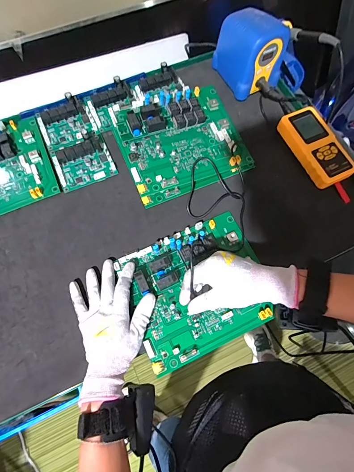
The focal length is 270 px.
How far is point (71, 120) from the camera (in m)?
0.48
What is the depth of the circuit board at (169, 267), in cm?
39.1
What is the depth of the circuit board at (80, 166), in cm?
46.7
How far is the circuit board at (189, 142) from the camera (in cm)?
46.2
